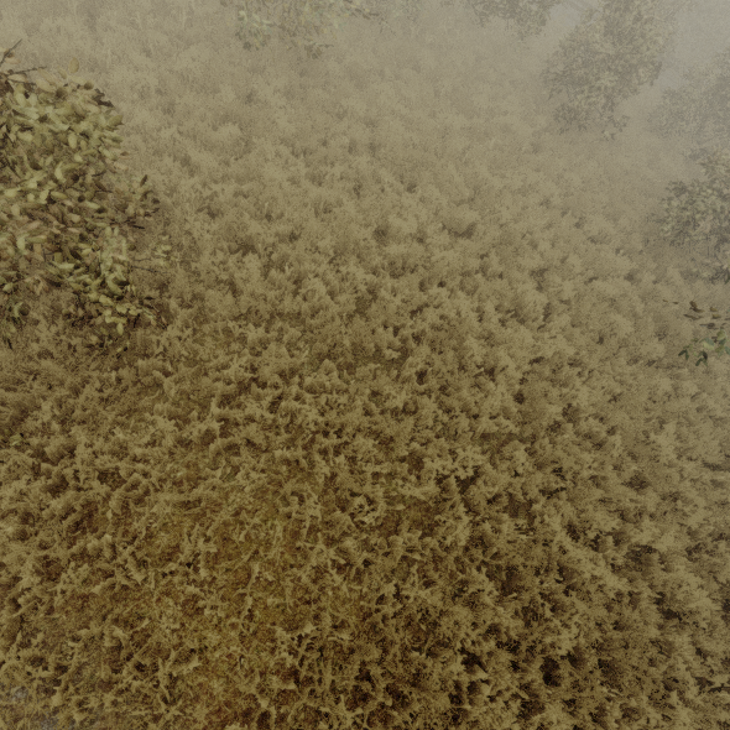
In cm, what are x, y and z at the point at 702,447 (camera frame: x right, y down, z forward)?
(730, 179, 845)

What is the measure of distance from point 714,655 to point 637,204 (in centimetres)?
1185

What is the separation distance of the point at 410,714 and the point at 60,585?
14.4 feet

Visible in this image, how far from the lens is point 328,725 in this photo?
14.7 feet

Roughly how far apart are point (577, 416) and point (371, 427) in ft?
14.7

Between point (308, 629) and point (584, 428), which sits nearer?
point (308, 629)

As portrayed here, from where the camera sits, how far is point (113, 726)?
410cm

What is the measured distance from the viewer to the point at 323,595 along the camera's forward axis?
5.27m

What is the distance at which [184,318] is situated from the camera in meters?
6.41

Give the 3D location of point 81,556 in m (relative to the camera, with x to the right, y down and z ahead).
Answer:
(-3.40, 2.29, 4.76)

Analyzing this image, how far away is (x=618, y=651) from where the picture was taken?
5646 mm

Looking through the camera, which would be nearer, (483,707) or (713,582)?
(483,707)

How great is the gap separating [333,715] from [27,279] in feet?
19.7

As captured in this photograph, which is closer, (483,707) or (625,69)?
(483,707)

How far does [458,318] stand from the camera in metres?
8.05

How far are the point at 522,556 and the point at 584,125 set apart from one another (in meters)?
14.3

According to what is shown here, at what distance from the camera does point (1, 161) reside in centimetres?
444

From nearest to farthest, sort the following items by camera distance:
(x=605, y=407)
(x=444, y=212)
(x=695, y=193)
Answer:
(x=605, y=407) < (x=444, y=212) < (x=695, y=193)

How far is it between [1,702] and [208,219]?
7158mm

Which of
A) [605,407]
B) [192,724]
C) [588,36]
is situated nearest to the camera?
[192,724]

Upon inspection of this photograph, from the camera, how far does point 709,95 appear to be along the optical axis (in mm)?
14748

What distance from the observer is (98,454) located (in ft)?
17.0

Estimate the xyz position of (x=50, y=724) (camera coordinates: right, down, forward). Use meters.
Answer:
(-3.15, 3.60, 3.95)
